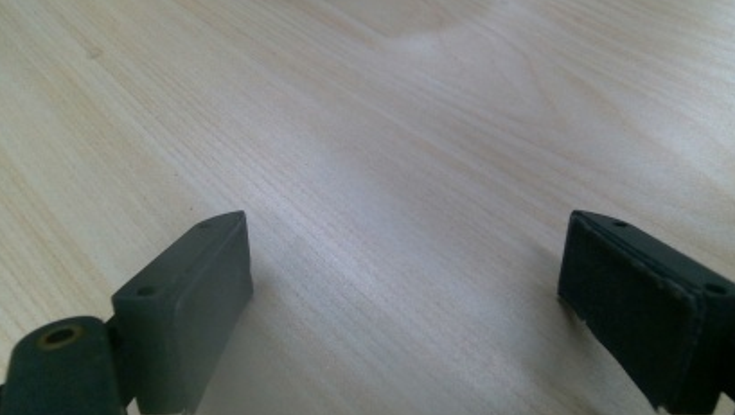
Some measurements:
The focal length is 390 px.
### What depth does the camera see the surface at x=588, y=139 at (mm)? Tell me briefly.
123mm from the camera.

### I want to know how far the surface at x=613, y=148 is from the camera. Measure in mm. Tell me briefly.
About 121mm from the camera.

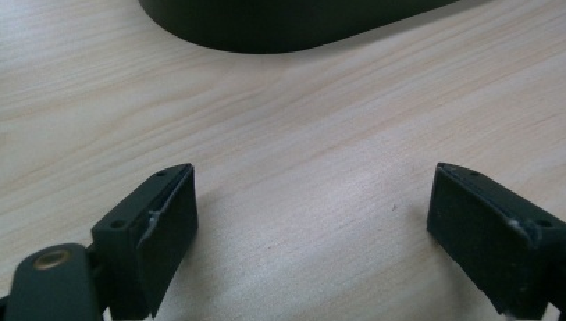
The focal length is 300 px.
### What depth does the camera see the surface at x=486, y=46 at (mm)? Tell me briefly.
146mm from the camera.

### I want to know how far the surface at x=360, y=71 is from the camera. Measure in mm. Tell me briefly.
About 137mm from the camera.

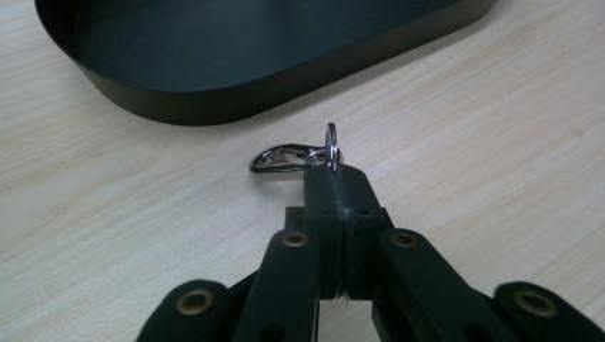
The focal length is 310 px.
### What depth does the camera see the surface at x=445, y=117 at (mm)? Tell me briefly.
174mm from the camera.

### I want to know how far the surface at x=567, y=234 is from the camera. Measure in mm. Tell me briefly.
About 153mm from the camera.

